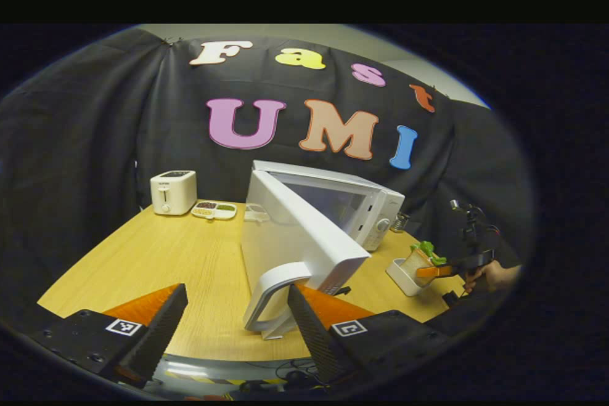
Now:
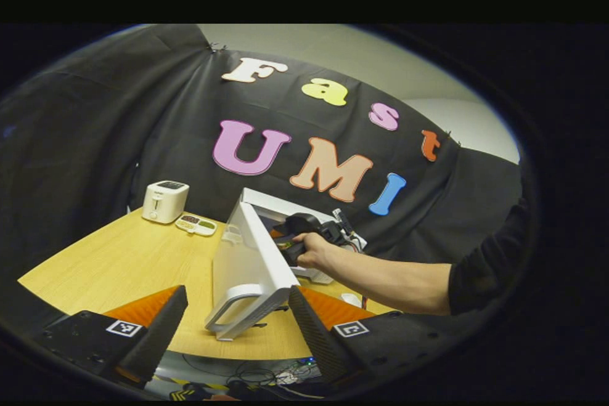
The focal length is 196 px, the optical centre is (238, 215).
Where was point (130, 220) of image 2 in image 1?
[143, 218]
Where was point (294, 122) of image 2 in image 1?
[282, 89]
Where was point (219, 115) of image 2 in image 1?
[202, 97]
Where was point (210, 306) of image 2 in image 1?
[248, 299]
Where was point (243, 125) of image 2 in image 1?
[231, 101]
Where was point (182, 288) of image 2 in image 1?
[181, 285]
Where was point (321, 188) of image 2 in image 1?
[335, 148]
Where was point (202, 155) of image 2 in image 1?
[199, 138]
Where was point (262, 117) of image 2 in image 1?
[247, 90]
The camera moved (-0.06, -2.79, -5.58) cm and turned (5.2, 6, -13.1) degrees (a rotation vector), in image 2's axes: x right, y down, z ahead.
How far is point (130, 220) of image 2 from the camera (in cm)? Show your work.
Match in image 1: (143, 218)
Lens distortion: too large to triangulate
Estimated depth: about 60.5 cm
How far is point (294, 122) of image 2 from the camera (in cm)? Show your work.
Match in image 1: (282, 89)
Lens distortion: too large to triangulate
Estimated depth: about 73.2 cm
